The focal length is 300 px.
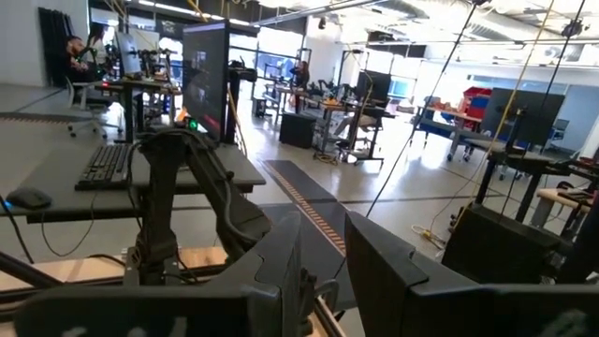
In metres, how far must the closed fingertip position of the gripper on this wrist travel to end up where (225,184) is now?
0.40

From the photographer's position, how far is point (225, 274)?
62 millimetres

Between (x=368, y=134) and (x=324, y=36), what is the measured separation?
6.724 ft

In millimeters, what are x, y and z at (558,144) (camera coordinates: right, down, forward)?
(4180, -412, 4828)

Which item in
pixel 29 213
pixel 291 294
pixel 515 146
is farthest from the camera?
pixel 515 146

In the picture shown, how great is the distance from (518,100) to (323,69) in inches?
153.11

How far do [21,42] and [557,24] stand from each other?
885.9 cm

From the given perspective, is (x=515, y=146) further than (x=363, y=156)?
No

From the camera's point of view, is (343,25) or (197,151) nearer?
(197,151)

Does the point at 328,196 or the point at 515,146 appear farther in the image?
the point at 328,196

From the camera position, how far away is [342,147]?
17.789ft

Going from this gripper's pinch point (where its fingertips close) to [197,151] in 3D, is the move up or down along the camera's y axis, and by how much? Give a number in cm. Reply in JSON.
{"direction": "up", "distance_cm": 5.0}

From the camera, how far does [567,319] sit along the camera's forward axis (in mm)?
37

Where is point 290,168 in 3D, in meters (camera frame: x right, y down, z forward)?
(-0.095, -0.020, 4.405)

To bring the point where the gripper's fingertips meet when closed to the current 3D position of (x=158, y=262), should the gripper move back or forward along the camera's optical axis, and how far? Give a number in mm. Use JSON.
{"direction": "forward", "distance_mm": 588}

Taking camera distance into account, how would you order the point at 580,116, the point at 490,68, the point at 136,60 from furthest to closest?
the point at 490,68 > the point at 580,116 > the point at 136,60

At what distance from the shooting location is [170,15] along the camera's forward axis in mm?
4803

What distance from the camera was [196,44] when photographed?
1.19 metres

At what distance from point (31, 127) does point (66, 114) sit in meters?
0.57

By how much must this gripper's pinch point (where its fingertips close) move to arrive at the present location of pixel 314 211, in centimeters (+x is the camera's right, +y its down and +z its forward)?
(16.7, 41.2, 312.0)

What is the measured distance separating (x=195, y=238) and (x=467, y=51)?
5377mm

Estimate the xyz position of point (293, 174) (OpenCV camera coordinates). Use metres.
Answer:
(-0.052, 0.059, 4.211)

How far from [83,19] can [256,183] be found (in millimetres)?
6130

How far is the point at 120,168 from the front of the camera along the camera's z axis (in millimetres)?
1154

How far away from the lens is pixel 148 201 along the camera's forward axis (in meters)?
0.62

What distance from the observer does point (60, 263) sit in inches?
30.01

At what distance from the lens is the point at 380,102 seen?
508.3 centimetres
